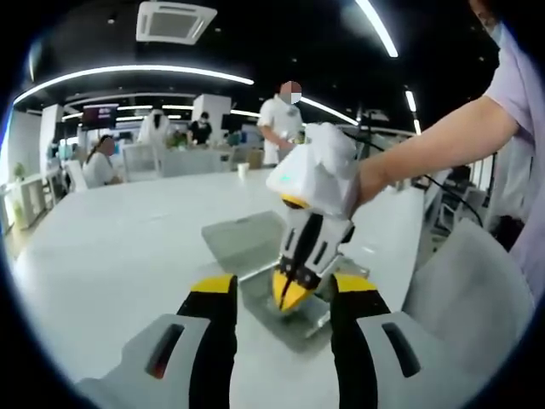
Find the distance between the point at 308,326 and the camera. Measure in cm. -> 19.3 cm.
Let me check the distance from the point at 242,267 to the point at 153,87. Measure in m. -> 5.811 m.
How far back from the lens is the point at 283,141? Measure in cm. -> 154.9 cm.
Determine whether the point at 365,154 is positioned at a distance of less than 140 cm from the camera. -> No.
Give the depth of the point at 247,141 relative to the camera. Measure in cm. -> 522.0 cm.
